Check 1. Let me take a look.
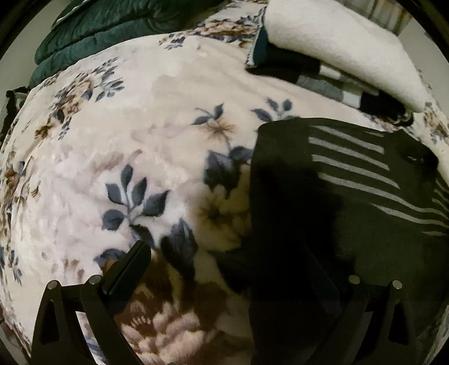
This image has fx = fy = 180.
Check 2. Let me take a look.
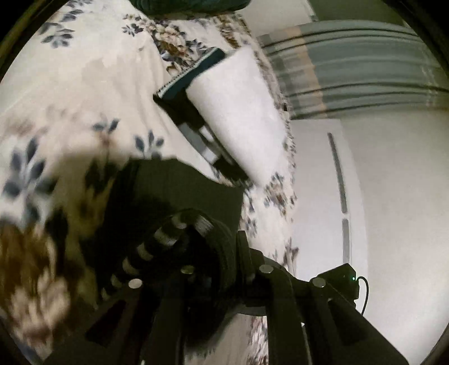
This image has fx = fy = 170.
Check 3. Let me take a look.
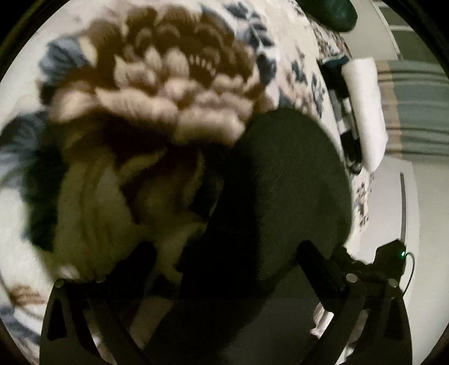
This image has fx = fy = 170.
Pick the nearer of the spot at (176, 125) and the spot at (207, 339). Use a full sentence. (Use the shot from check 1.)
In the depth comparison of the spot at (176, 125) and the spot at (207, 339), the closer one is the spot at (207, 339).
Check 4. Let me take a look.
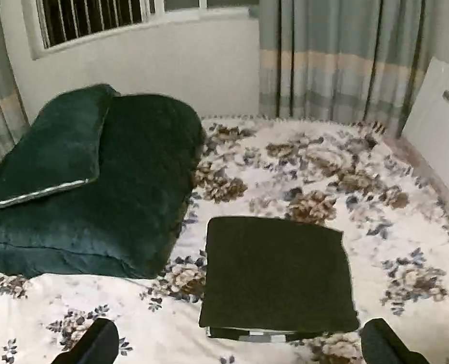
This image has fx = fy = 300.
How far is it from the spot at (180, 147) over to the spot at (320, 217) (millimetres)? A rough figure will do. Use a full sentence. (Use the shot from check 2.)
The distance of the spot at (180, 147) from the spot at (320, 217) is about 1064 mm.
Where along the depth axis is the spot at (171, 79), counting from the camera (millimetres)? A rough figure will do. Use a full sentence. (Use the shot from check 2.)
From the lens, the spot at (171, 79) is about 231 mm away.
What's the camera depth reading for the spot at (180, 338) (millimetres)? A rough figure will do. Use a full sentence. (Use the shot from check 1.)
From where the picture was taken, the spot at (180, 338) is about 129 mm away.
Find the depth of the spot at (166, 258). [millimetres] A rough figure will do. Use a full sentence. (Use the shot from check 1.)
Along the camera's viewing axis, the spot at (166, 258) is 163 mm out.
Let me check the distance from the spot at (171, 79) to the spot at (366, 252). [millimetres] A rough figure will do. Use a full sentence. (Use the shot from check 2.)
The spot at (171, 79) and the spot at (366, 252) are 1268 mm apart.
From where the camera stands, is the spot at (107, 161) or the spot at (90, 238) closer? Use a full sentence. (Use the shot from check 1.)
When the spot at (107, 161) and the spot at (90, 238) are compared by distance to the camera, the closer is the spot at (90, 238).
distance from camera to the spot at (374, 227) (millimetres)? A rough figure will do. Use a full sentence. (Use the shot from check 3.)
Along the camera's viewing axis, the spot at (374, 227) is 841 mm out.
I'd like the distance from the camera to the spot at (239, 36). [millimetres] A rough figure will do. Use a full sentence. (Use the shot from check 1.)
The estimated depth of the spot at (239, 36) from the camera is 315 mm.
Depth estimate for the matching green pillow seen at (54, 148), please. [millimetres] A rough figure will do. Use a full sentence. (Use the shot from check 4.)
The camera's distance to the matching green pillow seen at (54, 148) comes out to 890 mm.
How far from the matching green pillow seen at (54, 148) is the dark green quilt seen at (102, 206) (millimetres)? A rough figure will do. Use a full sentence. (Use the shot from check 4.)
As the crow flies, the dark green quilt seen at (102, 206) to the matching green pillow seen at (54, 148) is 325 mm.
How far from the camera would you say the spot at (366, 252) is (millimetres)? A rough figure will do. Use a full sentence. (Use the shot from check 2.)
The range from the camera to the spot at (366, 252) is 790 mm.
